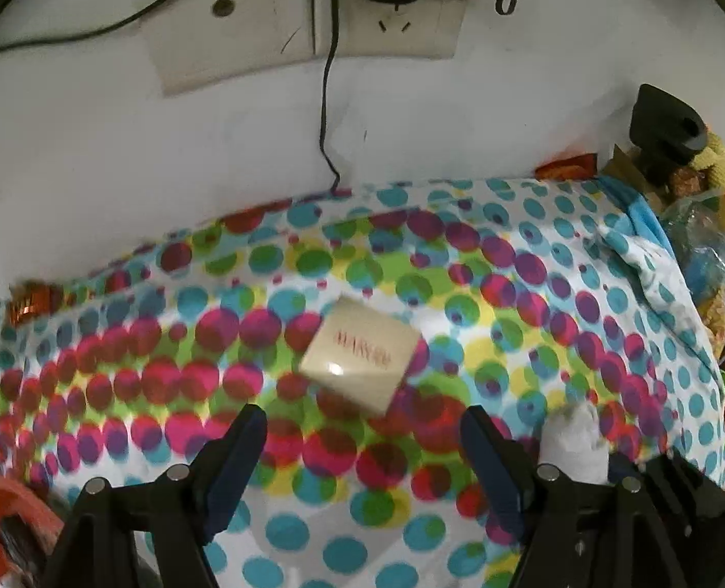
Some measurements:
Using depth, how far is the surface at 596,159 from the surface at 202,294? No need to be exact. 0.40 metres
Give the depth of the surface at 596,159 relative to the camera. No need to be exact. 0.25 metres
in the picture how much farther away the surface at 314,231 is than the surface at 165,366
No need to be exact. 0.05 metres
